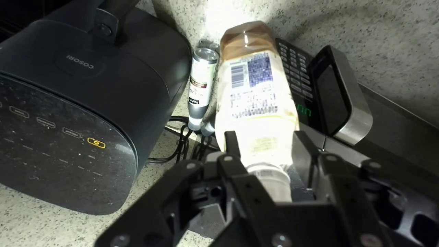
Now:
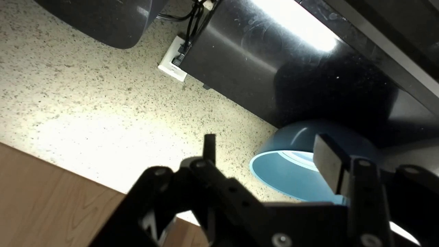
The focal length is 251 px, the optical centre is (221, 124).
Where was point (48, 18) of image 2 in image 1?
[11, 192]
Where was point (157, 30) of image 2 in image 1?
[141, 175]
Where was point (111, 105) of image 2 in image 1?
out of view
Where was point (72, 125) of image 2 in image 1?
out of view
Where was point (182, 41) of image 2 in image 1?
hidden
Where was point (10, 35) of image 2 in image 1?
out of view
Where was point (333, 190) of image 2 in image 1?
on the gripper
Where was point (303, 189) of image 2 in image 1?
out of view
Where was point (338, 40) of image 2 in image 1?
hidden
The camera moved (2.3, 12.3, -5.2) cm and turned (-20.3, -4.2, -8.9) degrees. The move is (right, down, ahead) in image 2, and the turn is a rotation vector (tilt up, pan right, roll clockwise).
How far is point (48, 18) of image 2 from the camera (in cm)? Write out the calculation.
In image 1: (11, 192)
Lens distortion: small
Without the rotation = (11, 192) rotated by (20.3, 4.2, 8.9) degrees = (41, 71)
Disparity in y = 71 − 18 = 53 px
Pixels from centre = 71 − 124 = -53 px
Depth = (focal length × move down − pixels from centre × move ahead) ÷ disparity = (251 × 12.3 − (-53) × (-5.2)) ÷ 53 = (3087.3 − 275.6) ÷ 53 = 2811.7 ÷ 53 = 53.1 cm
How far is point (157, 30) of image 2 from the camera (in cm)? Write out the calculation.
In image 1: (141, 175)
Lens distortion: small
Without the rotation = (141, 175) rotated by (20.3, 4.2, 8.9) degrees = (161, 74)
Disparity in y = 74 − 30 = 44 px
Pixels from centre = 74 − 124 = -50 px
Depth = (focal length × move down − pixels from centre × move ahead) ÷ disparity = (251 × 12.3 − (-50) × (-5.2)) ÷ 44 = (3087.3 − 260) ÷ 44 = 2827.3 ÷ 44 = 64.3 cm
